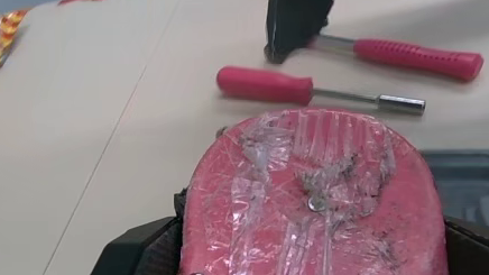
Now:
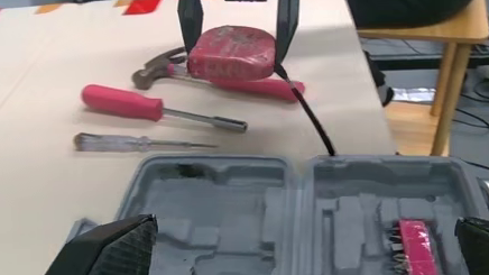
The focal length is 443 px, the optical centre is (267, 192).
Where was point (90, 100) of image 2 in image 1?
[228, 86]
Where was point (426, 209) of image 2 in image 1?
out of view
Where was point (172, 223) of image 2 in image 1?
hidden
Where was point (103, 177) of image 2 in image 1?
hidden
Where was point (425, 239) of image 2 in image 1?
out of view
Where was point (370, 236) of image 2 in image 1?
out of view
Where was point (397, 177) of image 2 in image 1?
out of view
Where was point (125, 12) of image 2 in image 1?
out of view
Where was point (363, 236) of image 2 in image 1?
out of view
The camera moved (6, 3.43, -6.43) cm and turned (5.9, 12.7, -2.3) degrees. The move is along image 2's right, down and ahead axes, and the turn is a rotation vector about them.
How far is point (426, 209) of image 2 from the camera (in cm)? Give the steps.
Same point in image 1: out of view, so can't triangulate
Depth by eye ≈ 30.0 cm
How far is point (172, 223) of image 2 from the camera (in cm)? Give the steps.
Same point in image 1: hidden, so can't triangulate
Depth by eye ≈ 29.7 cm
